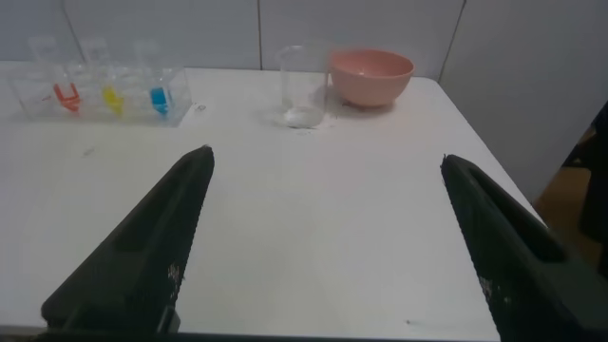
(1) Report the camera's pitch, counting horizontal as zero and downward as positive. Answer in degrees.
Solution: 38 deg
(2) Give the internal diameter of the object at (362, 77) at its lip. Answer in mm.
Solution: 143 mm
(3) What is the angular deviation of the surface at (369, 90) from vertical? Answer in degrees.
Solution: 18 deg
